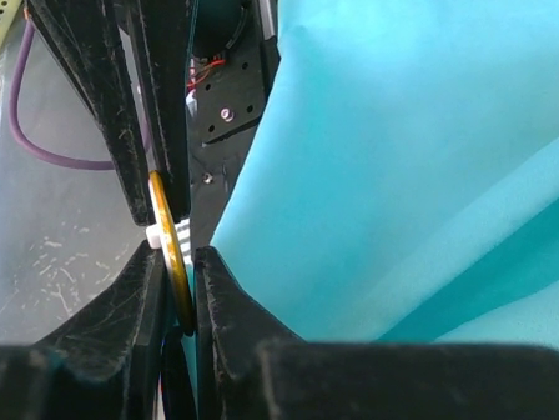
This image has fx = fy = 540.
**Question:** How far does the spot at pixel (x=490, y=243) lie from the point of view of this shot?
**Answer:** The spot at pixel (x=490, y=243) lies at roughly 11.4 in from the camera.

**Question:** Say the depth of the spot at pixel (x=182, y=91).
**Answer:** The scene depth at the spot at pixel (x=182, y=91) is 5.0 in.

**Question:** Give me the direct distance from the spot at pixel (x=382, y=246) to the spot at pixel (x=362, y=288).
**Answer:** Going straight from the spot at pixel (x=382, y=246) to the spot at pixel (x=362, y=288) covers 1.1 in.

**Question:** What's the camera depth reading for the spot at pixel (x=467, y=164)?
**Answer:** From the viewpoint of this photo, the spot at pixel (x=467, y=164) is 12.3 in away.

**Question:** How far is the spot at pixel (x=382, y=246) from me, looking through this camera?
**Answer:** Measured from the camera, the spot at pixel (x=382, y=246) is 13.1 in away.

**Question:** How far does the camera sit from the spot at pixel (x=164, y=38)?
**Answer:** Looking through the camera, the spot at pixel (x=164, y=38) is about 4.6 in away.

**Question:** Does the camera see the spot at pixel (x=80, y=299) from a shorter distance than the spot at pixel (x=362, y=288)? Answer yes or no.
**Answer:** No

**Question:** If I drew a straight line from the spot at pixel (x=490, y=243) to the spot at pixel (x=467, y=164), how long would it be?
**Answer:** Measured in 3D, the distance from the spot at pixel (x=490, y=243) to the spot at pixel (x=467, y=164) is 1.9 in.

